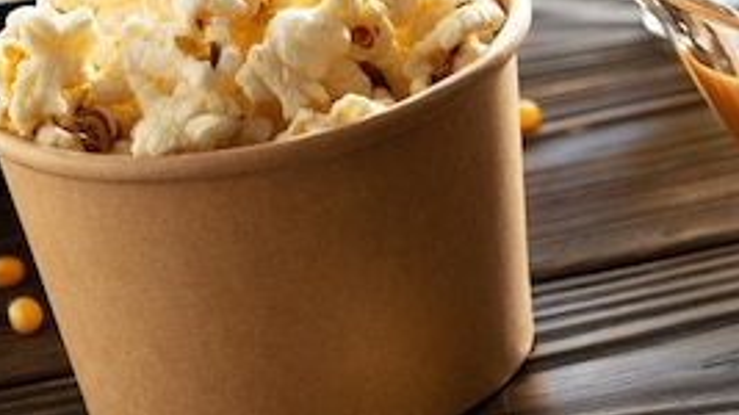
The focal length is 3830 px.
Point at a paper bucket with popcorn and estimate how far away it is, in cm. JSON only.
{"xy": [283, 239], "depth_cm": 73.4}
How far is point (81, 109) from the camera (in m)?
0.74
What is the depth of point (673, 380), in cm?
77.0
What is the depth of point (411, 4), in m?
0.75
